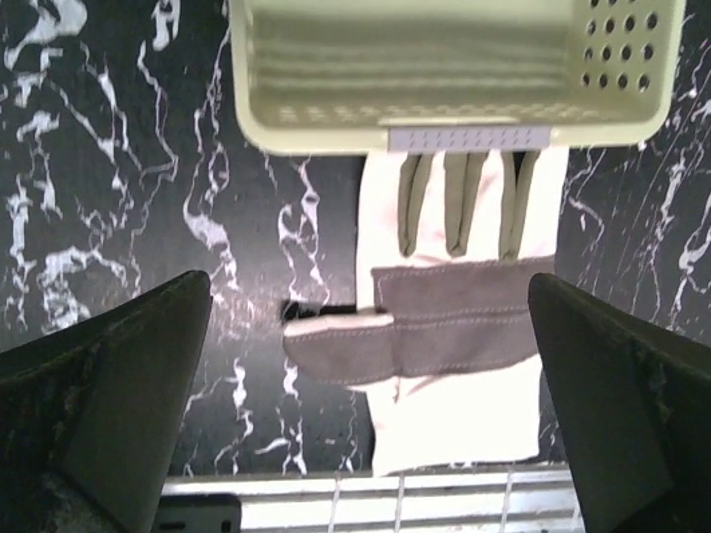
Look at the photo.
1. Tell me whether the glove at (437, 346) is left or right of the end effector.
Right.
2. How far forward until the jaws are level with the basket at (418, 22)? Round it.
20cm.
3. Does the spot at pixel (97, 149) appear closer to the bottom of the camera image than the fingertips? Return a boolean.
False.
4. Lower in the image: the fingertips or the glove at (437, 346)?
The glove at (437, 346).
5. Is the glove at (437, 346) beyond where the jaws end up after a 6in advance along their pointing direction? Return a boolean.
False
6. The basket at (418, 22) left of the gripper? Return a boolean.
False
